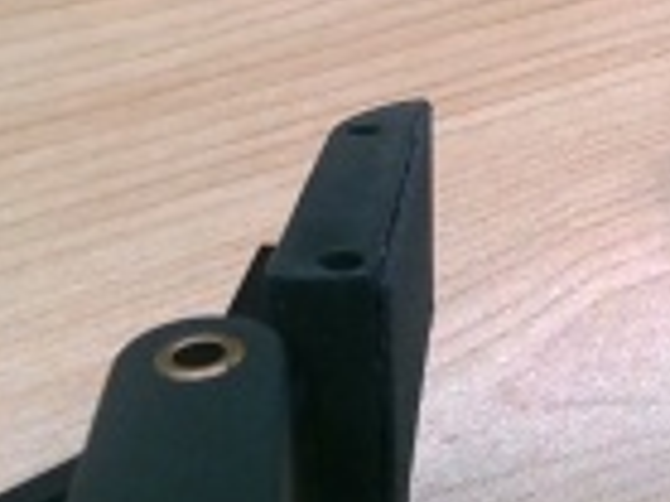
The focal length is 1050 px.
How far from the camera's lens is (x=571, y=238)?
0.550 ft

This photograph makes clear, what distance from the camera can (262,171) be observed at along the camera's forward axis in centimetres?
17.9

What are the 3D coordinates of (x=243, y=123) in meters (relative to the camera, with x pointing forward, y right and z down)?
(0.186, -0.015, -0.023)

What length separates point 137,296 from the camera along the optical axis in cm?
16.4

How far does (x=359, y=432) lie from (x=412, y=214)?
1.9 centimetres

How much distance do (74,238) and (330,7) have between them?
68mm

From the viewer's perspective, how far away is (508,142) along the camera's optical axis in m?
0.181

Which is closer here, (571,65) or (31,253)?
(31,253)

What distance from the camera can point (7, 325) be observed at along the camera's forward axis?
0.162 meters

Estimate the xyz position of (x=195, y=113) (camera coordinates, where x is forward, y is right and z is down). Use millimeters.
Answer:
(187, -24, -24)

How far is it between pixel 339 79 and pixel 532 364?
6.7 centimetres

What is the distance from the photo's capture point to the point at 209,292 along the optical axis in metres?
0.164

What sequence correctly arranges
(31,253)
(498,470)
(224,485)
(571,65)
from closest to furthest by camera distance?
(224,485)
(498,470)
(31,253)
(571,65)

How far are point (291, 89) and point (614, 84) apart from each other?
0.196ft

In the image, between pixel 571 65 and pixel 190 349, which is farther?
pixel 571 65

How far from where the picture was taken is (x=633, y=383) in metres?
0.152

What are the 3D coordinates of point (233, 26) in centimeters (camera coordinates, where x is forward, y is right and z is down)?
(20.1, -1.9, -4.3)

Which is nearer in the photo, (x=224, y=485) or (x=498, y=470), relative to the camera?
(x=224, y=485)

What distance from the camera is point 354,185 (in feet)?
0.289

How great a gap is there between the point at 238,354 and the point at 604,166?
0.388 ft

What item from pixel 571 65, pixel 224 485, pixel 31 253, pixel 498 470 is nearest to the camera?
pixel 224 485

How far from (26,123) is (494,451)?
0.321 ft

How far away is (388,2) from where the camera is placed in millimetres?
205
